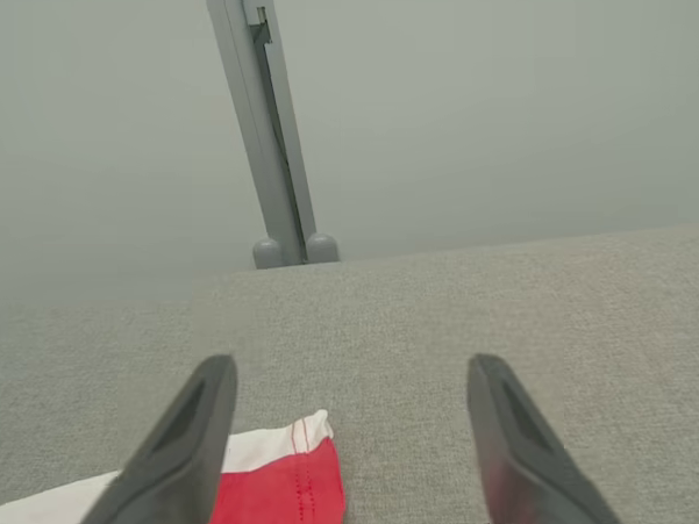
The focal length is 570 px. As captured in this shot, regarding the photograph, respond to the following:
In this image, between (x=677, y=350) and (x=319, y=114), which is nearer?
(x=677, y=350)

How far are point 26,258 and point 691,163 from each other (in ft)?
2.807

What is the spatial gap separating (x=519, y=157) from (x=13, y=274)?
697 mm

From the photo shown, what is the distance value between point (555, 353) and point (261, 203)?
1.696 feet

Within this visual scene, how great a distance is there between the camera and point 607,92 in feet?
2.116

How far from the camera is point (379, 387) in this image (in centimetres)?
27.7

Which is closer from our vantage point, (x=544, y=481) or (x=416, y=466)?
(x=544, y=481)

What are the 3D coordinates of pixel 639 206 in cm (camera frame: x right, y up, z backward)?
(35.0, 6.6, -70.7)

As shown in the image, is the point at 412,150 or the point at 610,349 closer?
the point at 610,349

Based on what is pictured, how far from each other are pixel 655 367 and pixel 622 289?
76 mm

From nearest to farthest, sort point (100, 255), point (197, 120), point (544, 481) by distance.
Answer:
point (544, 481) → point (197, 120) → point (100, 255)

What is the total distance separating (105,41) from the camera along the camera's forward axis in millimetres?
648

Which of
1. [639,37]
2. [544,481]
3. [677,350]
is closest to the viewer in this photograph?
[544,481]

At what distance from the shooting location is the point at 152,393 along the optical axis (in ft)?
0.976

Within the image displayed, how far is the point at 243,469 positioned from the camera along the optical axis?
0.761 ft

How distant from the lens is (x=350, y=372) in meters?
0.291

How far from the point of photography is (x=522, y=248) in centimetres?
41.6

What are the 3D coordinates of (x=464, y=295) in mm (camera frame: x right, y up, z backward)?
(70, -21, -351)

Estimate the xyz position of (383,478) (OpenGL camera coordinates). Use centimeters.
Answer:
(1.4, -8.9, -22.8)

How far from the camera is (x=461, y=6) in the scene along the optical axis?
613mm

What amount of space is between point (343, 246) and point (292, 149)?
0.467ft

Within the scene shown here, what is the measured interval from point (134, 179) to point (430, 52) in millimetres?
386

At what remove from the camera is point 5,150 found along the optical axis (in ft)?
2.339
